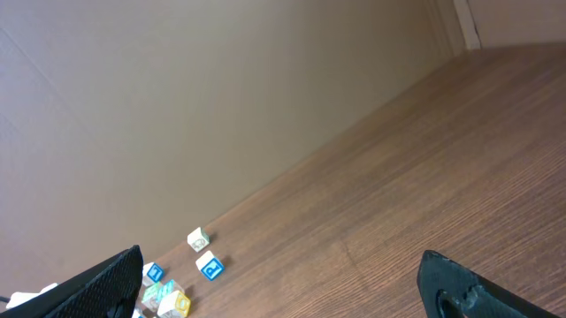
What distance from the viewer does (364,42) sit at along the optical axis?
1.967 ft

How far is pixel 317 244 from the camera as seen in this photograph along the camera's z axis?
0.390 metres

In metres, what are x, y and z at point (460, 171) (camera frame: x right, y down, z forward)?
(0.222, 0.017, 0.351)

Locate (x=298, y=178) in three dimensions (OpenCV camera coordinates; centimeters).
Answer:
(3.7, 4.2, 57.9)

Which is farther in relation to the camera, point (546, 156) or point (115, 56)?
point (115, 56)

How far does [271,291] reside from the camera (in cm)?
36.3

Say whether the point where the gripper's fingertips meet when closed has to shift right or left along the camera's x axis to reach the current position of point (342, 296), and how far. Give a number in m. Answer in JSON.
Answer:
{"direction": "right", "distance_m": 0.066}

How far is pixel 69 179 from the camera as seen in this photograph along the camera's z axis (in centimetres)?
56.8

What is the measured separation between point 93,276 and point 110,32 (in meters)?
0.570

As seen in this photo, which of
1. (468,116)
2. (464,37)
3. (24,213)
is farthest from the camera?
(464,37)

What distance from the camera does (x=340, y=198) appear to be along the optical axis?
44.5cm

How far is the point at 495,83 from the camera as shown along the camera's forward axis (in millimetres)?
466

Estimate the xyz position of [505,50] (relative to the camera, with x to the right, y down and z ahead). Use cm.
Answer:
(42.7, -20.4, 53.8)

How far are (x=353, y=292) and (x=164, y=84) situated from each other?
1.590ft

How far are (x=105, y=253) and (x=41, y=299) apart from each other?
2.234 ft

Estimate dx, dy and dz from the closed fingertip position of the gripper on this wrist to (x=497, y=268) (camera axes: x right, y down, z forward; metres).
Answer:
(0.183, 0.058, 0.144)

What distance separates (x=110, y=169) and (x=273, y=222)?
1.156 feet

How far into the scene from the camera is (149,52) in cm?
53.2

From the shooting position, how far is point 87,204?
1.930 feet

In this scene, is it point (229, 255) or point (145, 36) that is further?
point (145, 36)

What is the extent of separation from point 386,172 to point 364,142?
13.0cm

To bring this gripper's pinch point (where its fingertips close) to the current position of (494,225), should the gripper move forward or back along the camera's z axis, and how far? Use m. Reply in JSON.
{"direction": "forward", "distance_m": 0.175}

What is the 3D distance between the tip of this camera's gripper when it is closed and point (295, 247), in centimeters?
32.6

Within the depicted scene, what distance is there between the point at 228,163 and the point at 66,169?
1.036 ft

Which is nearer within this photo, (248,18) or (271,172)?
(248,18)

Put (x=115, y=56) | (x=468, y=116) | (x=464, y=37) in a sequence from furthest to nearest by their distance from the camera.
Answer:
(x=464, y=37) → (x=115, y=56) → (x=468, y=116)

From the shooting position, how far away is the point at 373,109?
64.4cm
